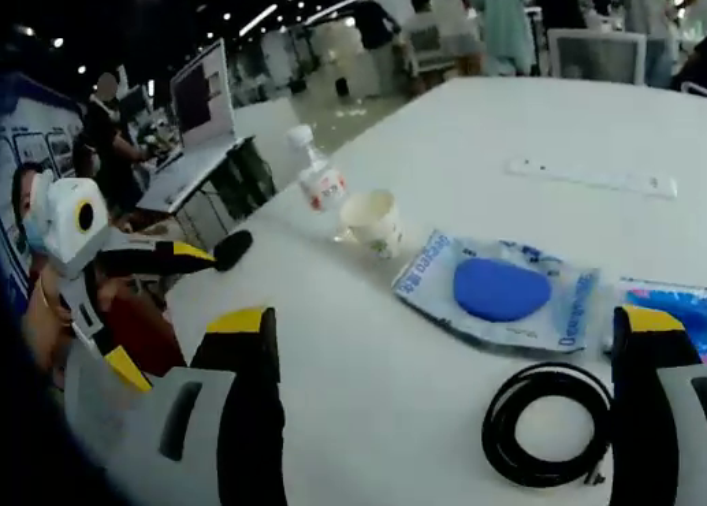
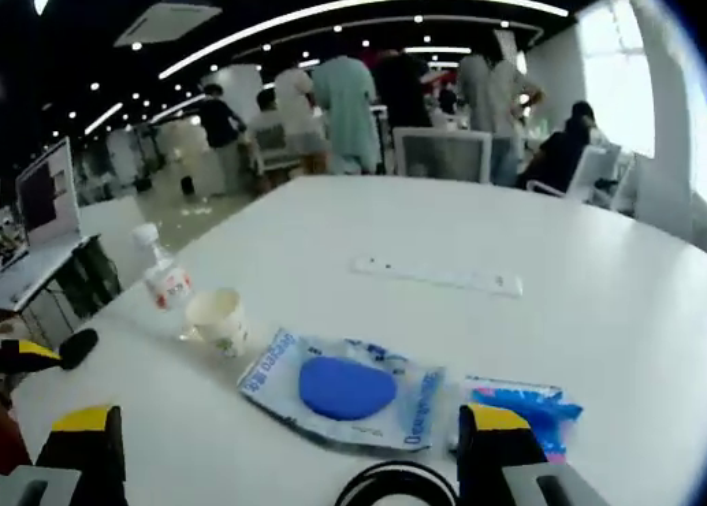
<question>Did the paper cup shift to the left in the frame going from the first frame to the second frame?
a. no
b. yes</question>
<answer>b.</answer>
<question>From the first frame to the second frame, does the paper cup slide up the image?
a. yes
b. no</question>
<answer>b.</answer>
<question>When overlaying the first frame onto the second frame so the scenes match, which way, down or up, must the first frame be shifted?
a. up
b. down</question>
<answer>b.</answer>
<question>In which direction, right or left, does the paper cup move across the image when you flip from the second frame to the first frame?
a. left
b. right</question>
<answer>b.</answer>
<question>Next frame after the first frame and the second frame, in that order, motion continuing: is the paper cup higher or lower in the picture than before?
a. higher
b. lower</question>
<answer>b.</answer>
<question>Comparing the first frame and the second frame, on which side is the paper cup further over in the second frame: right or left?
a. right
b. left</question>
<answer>b.</answer>
